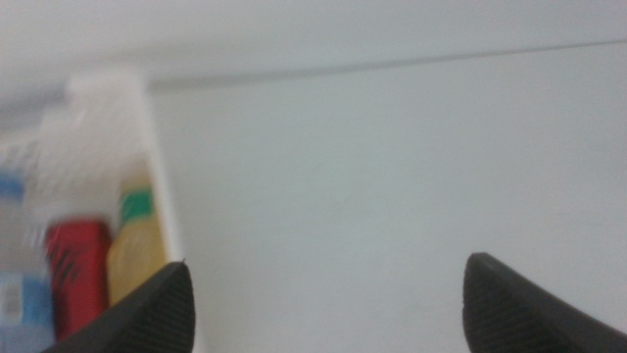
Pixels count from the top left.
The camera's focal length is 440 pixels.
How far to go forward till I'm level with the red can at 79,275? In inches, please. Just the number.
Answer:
8.7
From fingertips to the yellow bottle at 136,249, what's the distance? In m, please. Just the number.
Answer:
0.317
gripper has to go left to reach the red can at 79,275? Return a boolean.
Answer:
true
